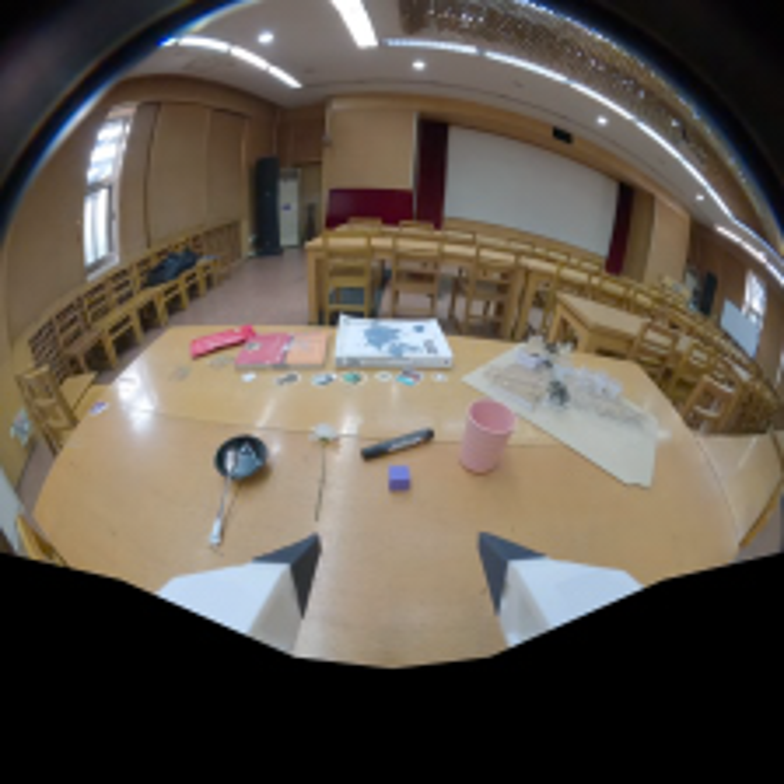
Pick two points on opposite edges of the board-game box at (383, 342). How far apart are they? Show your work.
Physical size ≈ 28.8 cm
Edge pixels: (338, 341), (450, 345)
Size in the image = sqrt((450 - 338)^2 + (345 - 341)^2) = 112 px
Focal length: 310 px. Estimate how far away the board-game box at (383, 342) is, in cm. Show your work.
Distance = focal length * physical size / size in the image = 310 * 28.8 / 112 = 79.7 cm
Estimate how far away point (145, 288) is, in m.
2.438
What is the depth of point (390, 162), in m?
4.484
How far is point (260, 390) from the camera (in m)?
0.635
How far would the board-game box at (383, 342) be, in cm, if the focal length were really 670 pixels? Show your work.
Distance = focal length * physical size / size in the image = 670 * 28.8 / 112 = 172.3 cm
